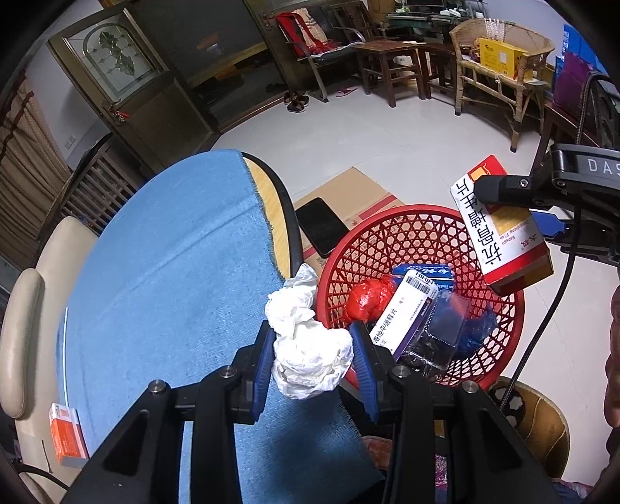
<question>Any idea how far the red basket at (388, 233) is from the crumpled tissue at (308, 349)? Reply in plain English.</question>
<answer>The Euclidean distance from the red basket at (388, 233) to the crumpled tissue at (308, 349) measures 9.9 inches.</answer>
<question>camera to the red basket at (388, 233) distance pls
Reply in plain English.</question>
<answer>The red basket at (388, 233) sits 12.2 inches from the camera.</answer>
<question>So how far away from us is the point at (224, 229) in this picture? Reply in plain English.</question>
<answer>Relative to the camera, the point at (224, 229) sits at a depth of 12.2 inches.</answer>
